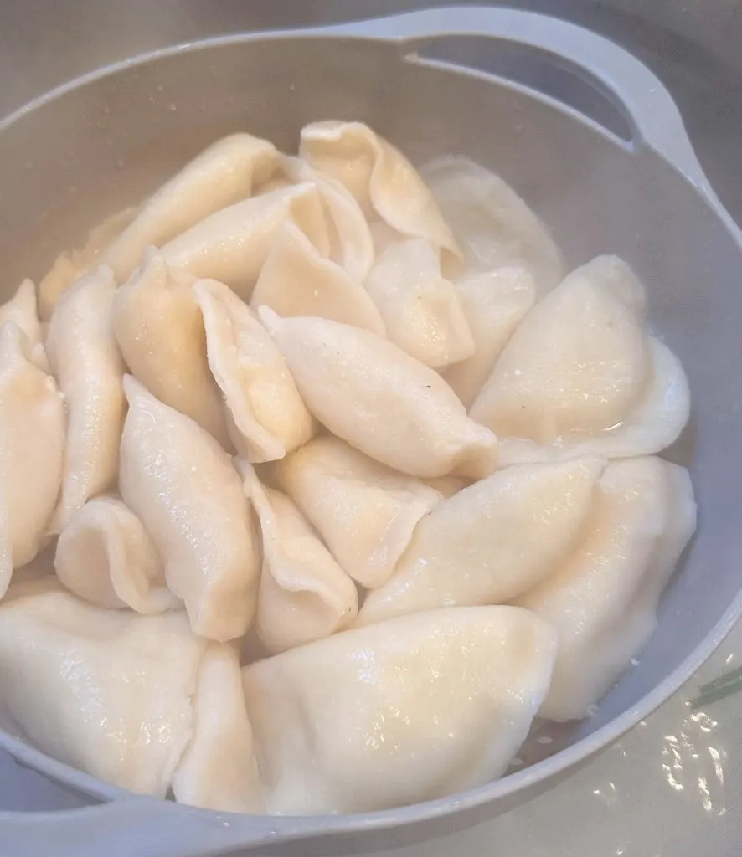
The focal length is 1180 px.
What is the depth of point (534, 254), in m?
0.420
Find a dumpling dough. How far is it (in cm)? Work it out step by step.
Position in the image: (397, 710)
Opposite edges: (255, 753), (552, 661)
Size in pixels = √((552 - 255)² + (753 - 661)²) = 311 px
Physical size ≈ 8.3 cm
Depth = focal length × physical size / size in pixels = 1180 × 8.3 / 311 = 31.5 cm
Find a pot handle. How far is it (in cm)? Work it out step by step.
Position in the image: (564, 47)
Opposite edges: (306, 30), (680, 119)
Size in pixels = √((680 - 306)² + (119 - 30)²) = 384 px
Physical size ≈ 12.1 cm
Depth = focal length × physical size / size in pixels = 1180 × 12.1 / 384 = 37.2 cm
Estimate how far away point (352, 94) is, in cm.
41.3
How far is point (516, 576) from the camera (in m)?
0.335
